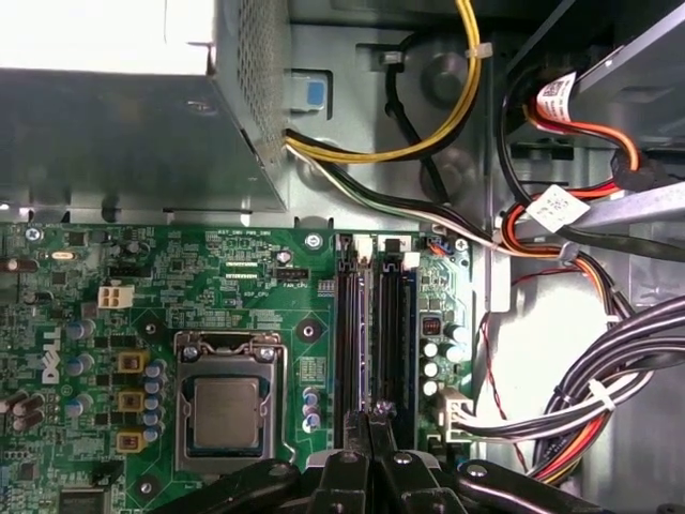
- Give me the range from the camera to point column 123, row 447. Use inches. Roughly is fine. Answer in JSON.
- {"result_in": 8}
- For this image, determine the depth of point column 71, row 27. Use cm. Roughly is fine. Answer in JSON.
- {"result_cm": 6}
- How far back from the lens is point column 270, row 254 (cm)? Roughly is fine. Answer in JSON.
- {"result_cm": 21}
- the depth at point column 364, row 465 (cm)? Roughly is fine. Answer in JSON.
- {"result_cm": 10}
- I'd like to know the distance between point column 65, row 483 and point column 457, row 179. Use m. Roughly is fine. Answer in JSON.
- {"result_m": 0.24}
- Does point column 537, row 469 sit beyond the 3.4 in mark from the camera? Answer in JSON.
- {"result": true}
